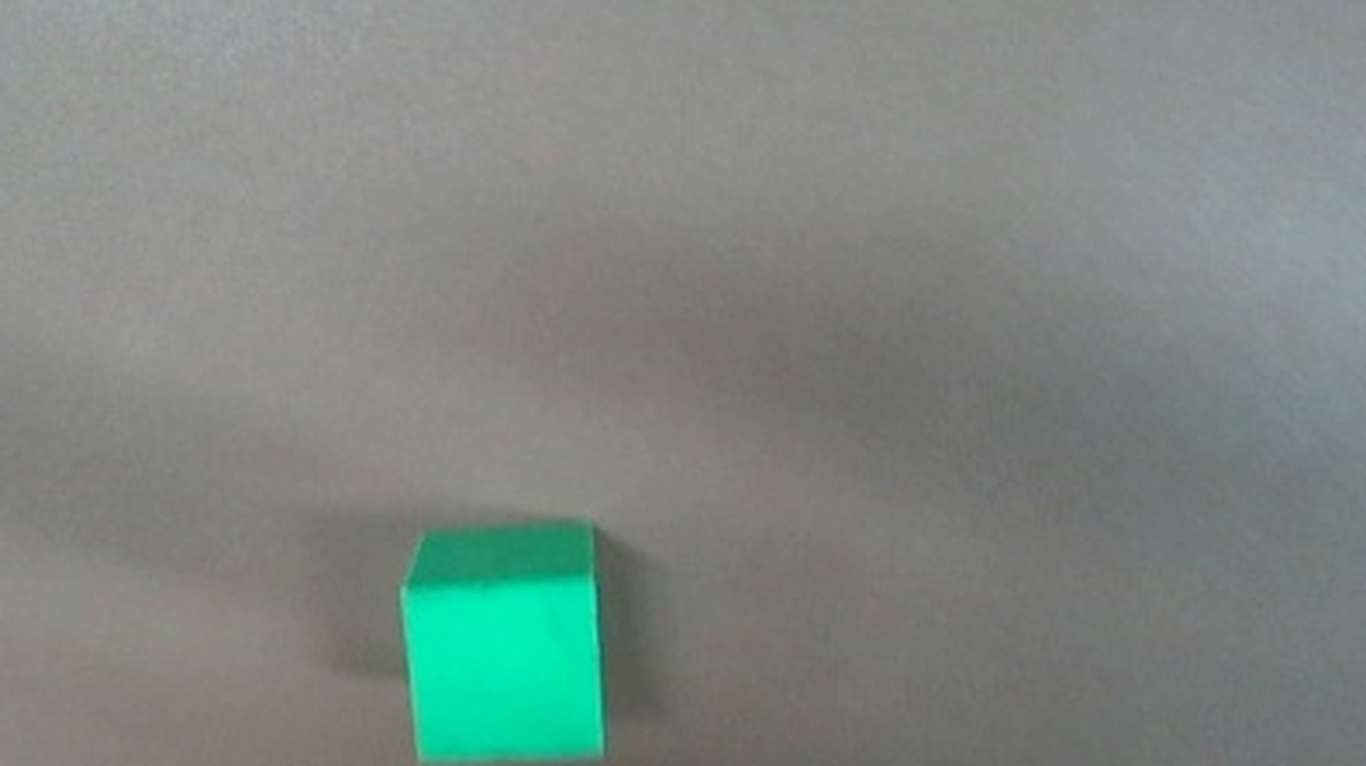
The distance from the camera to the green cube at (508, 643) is 22.6 centimeters.
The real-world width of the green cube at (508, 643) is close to 3.3 centimeters.
